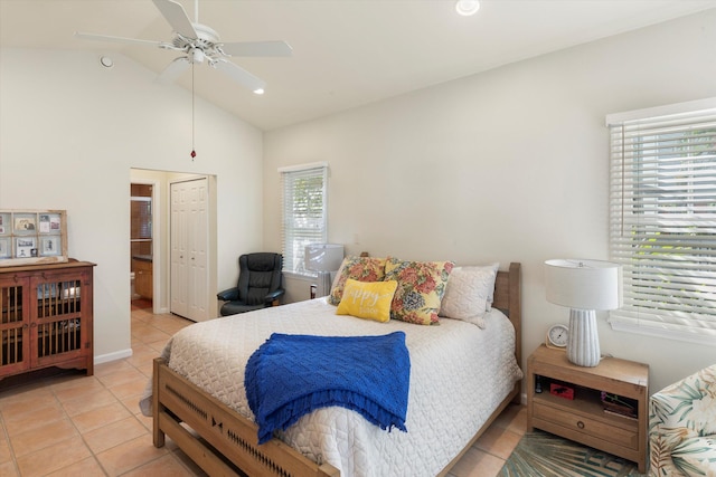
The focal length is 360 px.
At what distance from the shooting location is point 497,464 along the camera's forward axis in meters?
2.14

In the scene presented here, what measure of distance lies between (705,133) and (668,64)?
493 millimetres

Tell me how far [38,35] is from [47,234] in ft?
5.57

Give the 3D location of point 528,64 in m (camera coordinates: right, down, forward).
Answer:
(1.31, -1.34, 2.77)

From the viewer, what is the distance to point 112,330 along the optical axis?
379 centimetres

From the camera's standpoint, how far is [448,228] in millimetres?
3207

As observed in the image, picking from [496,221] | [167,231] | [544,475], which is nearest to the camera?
[544,475]

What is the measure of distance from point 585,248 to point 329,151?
274 centimetres

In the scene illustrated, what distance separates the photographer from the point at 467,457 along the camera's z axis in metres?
2.22

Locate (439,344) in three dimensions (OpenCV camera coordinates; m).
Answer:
(0.47, 0.61, 2.08)

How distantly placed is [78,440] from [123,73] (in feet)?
11.2

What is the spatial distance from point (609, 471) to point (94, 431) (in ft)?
10.7

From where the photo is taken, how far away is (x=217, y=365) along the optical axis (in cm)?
188

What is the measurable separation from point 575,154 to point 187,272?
4.96 metres

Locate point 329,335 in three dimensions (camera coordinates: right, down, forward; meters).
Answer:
(-0.18, 0.60, 2.24)

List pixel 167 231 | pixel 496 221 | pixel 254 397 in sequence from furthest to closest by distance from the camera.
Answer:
pixel 167 231 → pixel 496 221 → pixel 254 397

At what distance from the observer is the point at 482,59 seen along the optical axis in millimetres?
2840

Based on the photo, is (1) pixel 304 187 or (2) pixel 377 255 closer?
(2) pixel 377 255

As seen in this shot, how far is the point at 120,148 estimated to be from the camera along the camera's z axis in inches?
149

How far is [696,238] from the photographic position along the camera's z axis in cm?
214

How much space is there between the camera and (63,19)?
2844 millimetres

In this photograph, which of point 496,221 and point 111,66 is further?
point 111,66

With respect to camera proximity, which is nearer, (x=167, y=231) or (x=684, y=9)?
(x=684, y=9)
